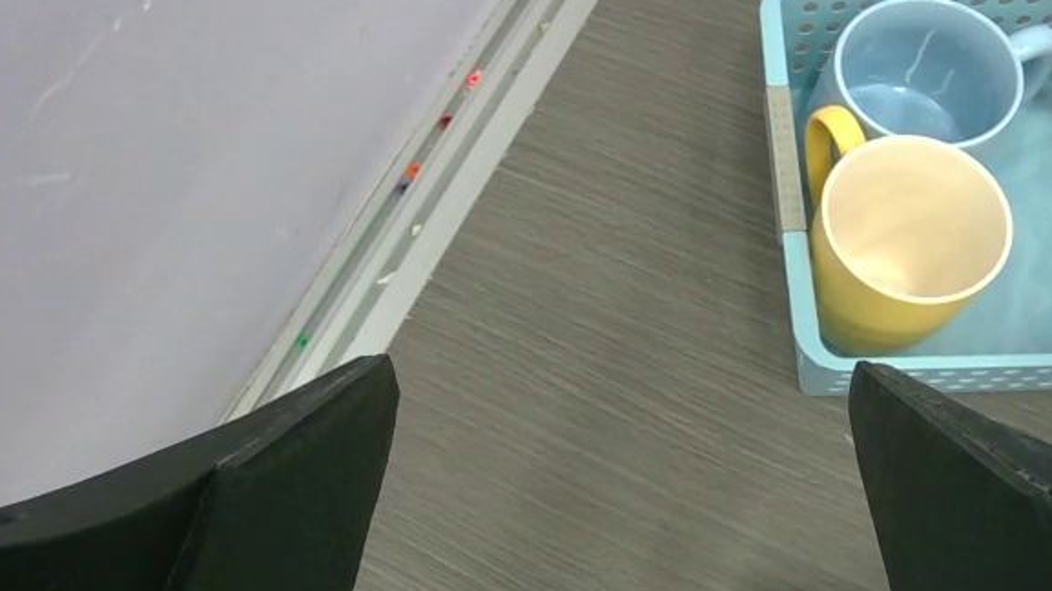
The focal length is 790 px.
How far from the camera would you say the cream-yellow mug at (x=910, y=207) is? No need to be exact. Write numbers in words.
thirty-four centimetres
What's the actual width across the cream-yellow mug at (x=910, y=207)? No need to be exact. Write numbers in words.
eight centimetres
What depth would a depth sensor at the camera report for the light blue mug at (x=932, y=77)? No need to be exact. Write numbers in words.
forty-three centimetres
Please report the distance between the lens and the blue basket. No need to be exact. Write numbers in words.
forty-one centimetres
